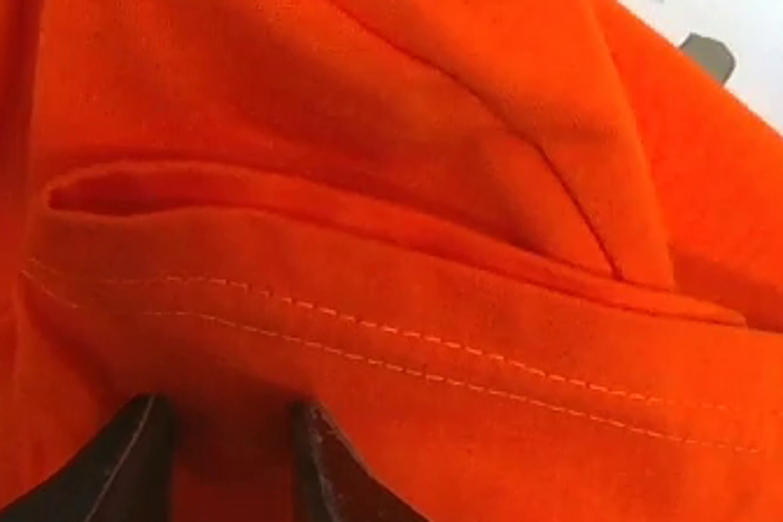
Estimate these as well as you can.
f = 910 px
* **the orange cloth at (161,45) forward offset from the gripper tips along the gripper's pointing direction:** 2.2 centimeters
